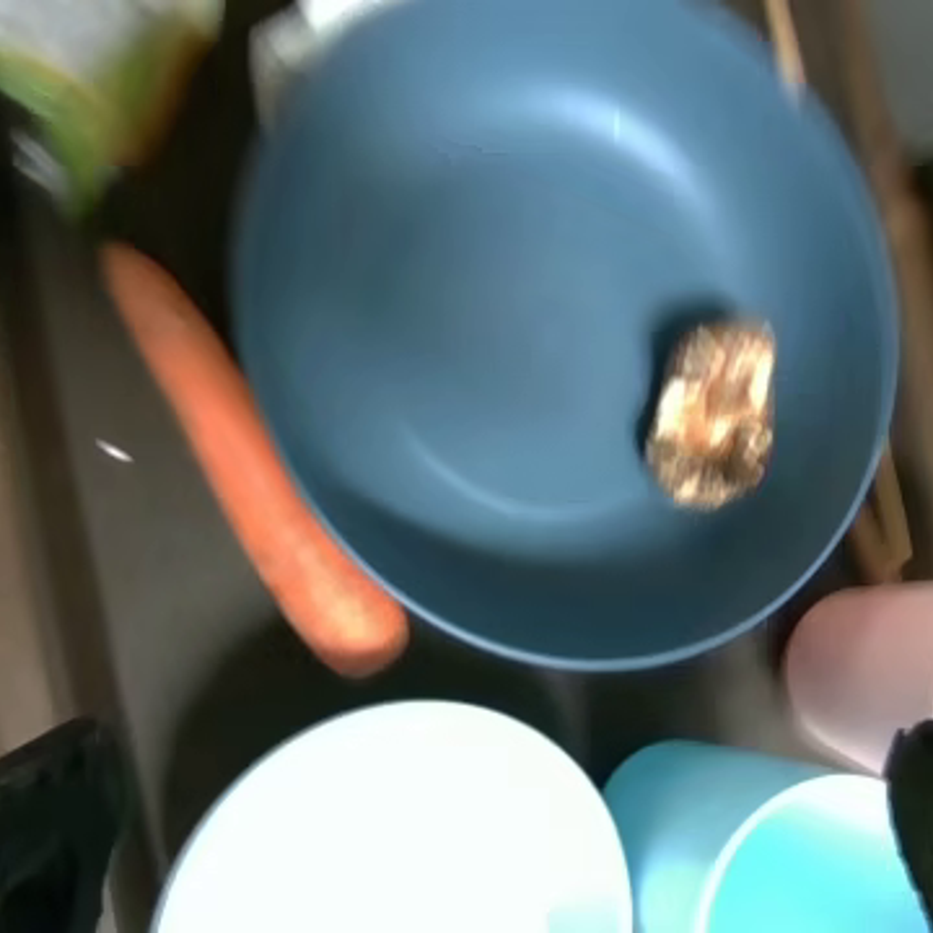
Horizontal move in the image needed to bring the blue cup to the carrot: left.
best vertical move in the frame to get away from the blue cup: up
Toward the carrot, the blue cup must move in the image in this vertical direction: up.
